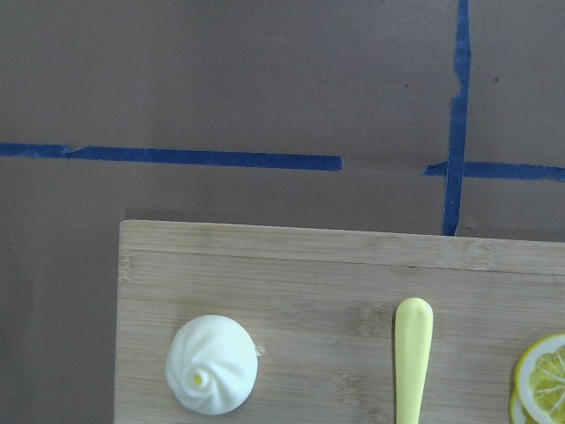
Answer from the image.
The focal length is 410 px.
what depth is the spot at [392, 154] at
No need to be exact. Tell me briefly.
Answer:
Approximately 11 in.
what depth is the spot at [234, 180] at
No need to be exact. Tell me briefly.
Answer:
Approximately 11 in.
what depth is the spot at [525, 96] at
No need to be exact. Tell me briefly.
Answer:
Approximately 10 in.
what depth is the spot at [243, 226] at
No need to be exact. Tell me briefly.
Answer:
Approximately 11 in.
what depth is the spot at [75, 357] at
No need to be exact. Tell me briefly.
Answer:
Approximately 12 in.
what depth is the spot at [56, 182] at
No need to be exact. Tell me briefly.
Answer:
Approximately 12 in.
Camera-to-spot at [152, 15] range? No need to be exact. Tell me briefly.
Answer:
The spot at [152, 15] sits about 11 in away.
